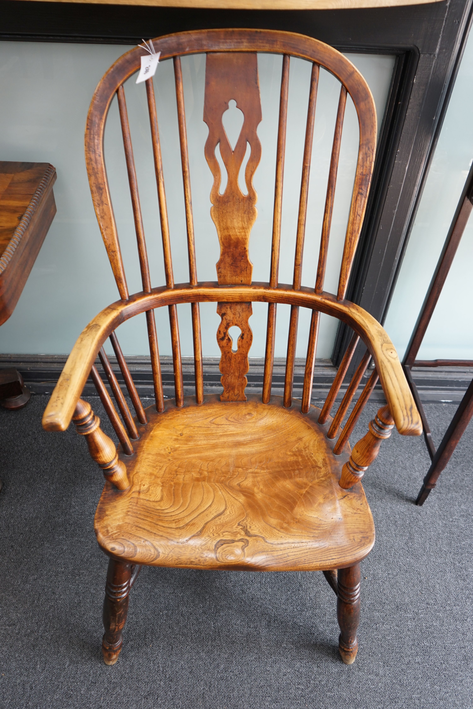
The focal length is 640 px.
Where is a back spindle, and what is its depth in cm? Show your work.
Location: (276, 227)
Opposite edges: (265, 403), (285, 54)
Size in the image = sqrt((285 - 265)^2 + (403 - 54)^2) = 350 px
Actual size: about 61.4 cm
Distance from the camera = focal length * actual size / size in the image = 640 * 61.4 / 350 = 112.3 cm
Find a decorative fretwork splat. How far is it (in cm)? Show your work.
Location: (232, 200)
Opposite edges: (232, 52), (235, 398)
Size in the image = sqrt((235 - 232)^2 + (398 - 52)^2) = 346 px
Actual size: about 60.2 cm
Distance from the camera = focal length * actual size / size in the image = 640 * 60.2 / 346 = 111.4 cm
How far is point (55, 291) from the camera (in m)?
1.60
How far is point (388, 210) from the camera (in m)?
1.42
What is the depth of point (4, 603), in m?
1.30
